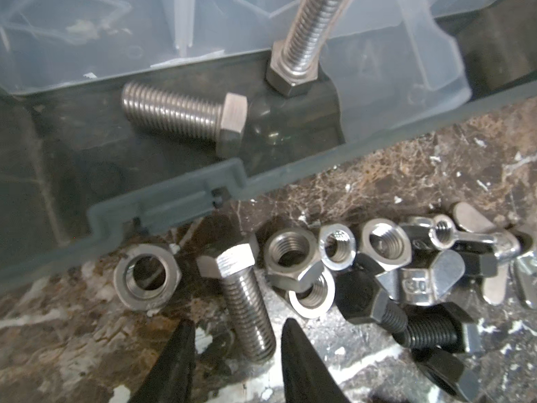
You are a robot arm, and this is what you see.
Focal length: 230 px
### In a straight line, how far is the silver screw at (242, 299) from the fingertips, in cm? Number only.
1.4

